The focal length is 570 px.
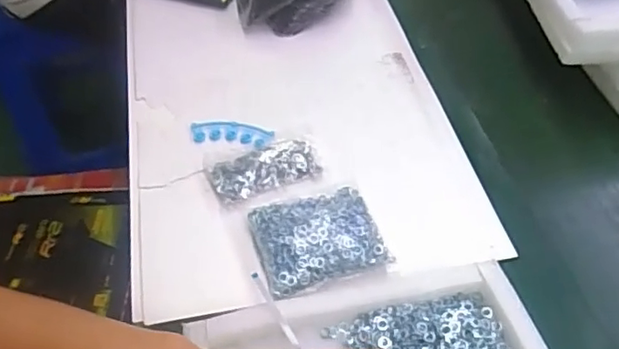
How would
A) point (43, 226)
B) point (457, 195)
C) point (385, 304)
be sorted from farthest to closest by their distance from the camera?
point (43, 226), point (457, 195), point (385, 304)

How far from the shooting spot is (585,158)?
25.84 inches

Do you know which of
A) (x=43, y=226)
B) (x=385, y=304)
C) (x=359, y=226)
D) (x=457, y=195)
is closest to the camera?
(x=385, y=304)

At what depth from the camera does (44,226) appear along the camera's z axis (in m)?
1.04

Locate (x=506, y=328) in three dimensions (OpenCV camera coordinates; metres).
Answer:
(0.170, 0.132, 0.489)

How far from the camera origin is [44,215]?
3.476 ft

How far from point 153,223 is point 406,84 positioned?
362 mm

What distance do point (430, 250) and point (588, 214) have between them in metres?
0.18

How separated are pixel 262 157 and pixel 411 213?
0.584 feet

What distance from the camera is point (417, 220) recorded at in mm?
631

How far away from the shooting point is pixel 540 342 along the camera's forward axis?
0.48 m

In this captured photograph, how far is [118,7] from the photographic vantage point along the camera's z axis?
3.451 feet

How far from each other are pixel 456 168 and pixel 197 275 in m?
0.31

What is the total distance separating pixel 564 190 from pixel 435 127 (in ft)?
0.53

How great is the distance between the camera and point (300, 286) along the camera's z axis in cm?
53.6

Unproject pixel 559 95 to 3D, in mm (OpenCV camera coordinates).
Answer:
(311, -98, 708)

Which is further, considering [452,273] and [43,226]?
[43,226]

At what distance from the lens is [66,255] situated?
3.315 ft

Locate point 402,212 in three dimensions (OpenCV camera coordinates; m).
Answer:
(0.105, 0.043, 0.643)

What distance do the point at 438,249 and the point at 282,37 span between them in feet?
1.23

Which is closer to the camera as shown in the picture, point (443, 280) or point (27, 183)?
point (443, 280)

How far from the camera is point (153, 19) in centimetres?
81.7

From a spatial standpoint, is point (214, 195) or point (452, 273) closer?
point (452, 273)
